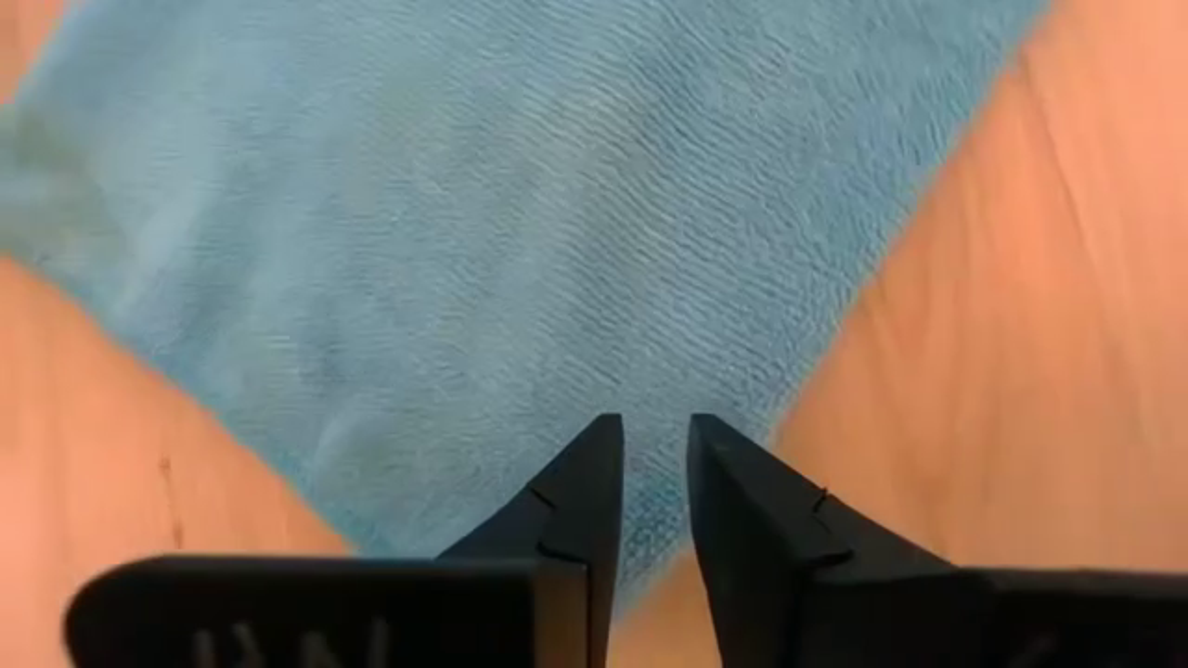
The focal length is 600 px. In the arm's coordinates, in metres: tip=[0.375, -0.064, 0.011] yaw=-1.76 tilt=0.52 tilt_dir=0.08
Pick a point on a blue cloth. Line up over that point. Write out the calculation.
Blue cloth: at (451, 223)
Where the gripper would land: (658, 443)
Offset right in the image ≈ -0.046 m
Offset up in the image ≈ 0.048 m
Image right, in the arm's axes = (cos(yaw), sin(yaw)) = (cos(-1.76), sin(-1.76)) = (-0.188, -0.982)
Image up, in the arm's axes = (-sin(yaw), cos(yaw)) = (0.982, -0.188)
Move = offset right × image right + offset up × image up = -0.046 × (-0.188, -0.982) + 0.048 × (0.982, -0.188) = (0.056, 0.036) m
Goal = tip + move = (0.375, -0.064) + (0.056, 0.036) = (0.431, -0.028) m
Distance to move = √(0.056² + 0.036²) = 0.067 m
Already lined up (within 0.02 m)? 0.067 ≥ 0.02, so no
